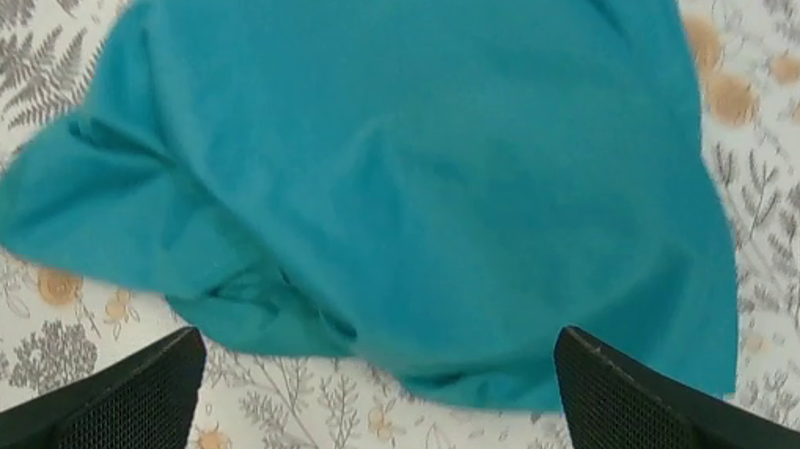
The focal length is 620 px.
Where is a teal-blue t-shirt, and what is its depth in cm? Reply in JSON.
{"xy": [415, 131], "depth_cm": 35.0}
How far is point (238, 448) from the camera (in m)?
0.366
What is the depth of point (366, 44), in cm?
36.5
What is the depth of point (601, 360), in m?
0.120
